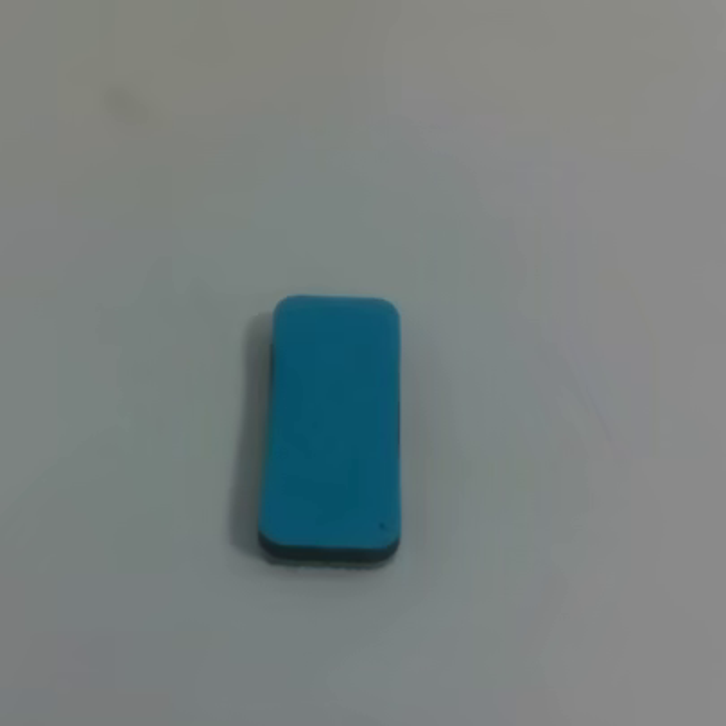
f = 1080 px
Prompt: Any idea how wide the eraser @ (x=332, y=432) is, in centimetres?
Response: 4.6 centimetres

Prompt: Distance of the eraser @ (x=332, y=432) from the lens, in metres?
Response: 0.373 metres

